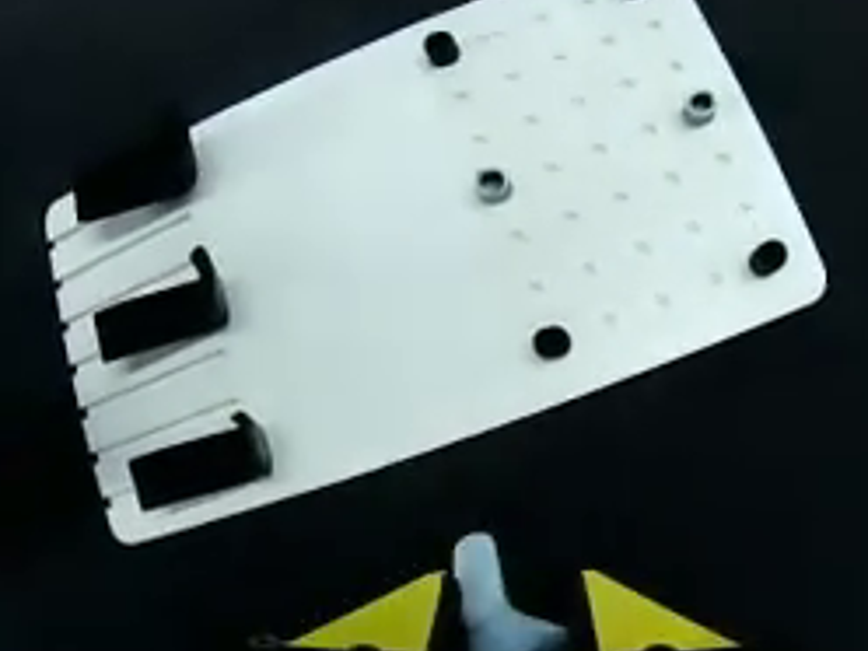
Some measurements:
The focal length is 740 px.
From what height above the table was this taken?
Approx. 257 millimeters.
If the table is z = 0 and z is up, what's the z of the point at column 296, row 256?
Approx. 0 millimeters.
